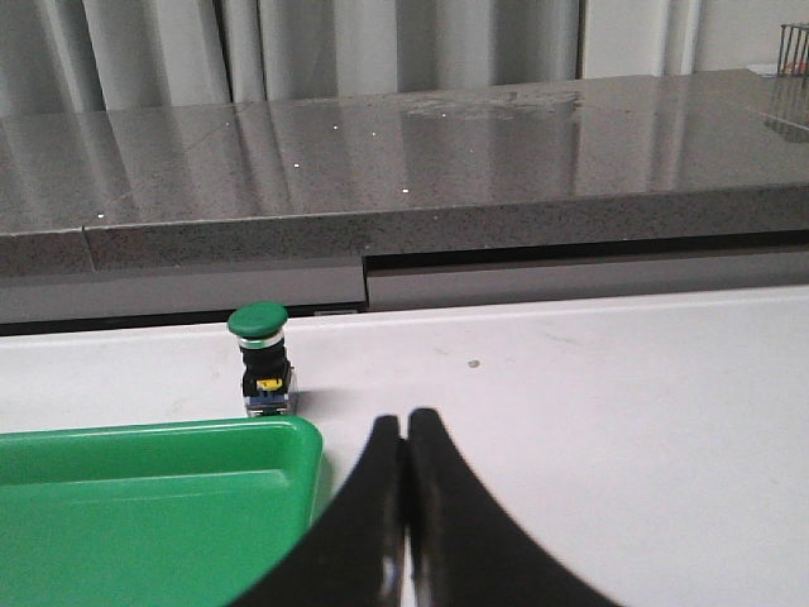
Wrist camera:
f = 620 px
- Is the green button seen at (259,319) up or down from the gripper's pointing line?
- Down.
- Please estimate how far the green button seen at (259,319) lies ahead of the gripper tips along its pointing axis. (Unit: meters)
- Approximately 0.268 metres.
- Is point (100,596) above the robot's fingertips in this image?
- No.
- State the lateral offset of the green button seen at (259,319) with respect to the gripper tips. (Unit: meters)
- Left 0.095 metres.
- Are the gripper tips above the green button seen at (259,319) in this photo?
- No.
